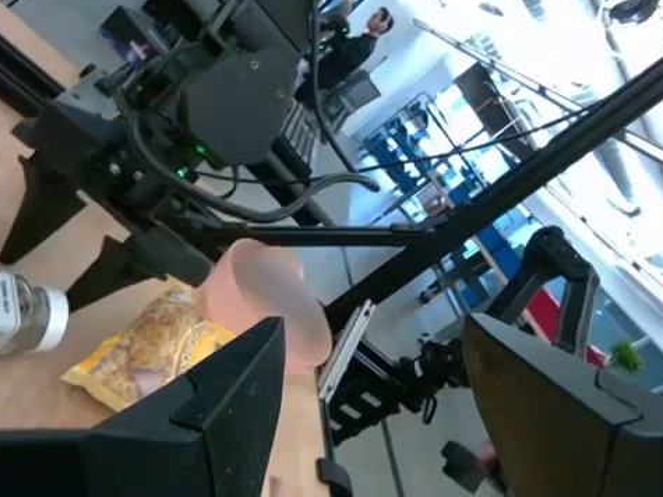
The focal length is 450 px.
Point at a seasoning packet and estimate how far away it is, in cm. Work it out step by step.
Position in the image: (172, 338)
Opposite edges: (97, 399), (198, 313)
Span in pixels = sqrt((198 - 97)**2 + (399 - 313)**2) = 133 px
Actual span ~ 10.4 cm
Distance from the camera = focal length * actual span / span in pixels = 450 * 10.4 / 133 = 35.2 cm
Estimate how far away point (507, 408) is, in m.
0.085
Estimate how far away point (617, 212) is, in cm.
436.0
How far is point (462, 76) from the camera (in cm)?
457.2
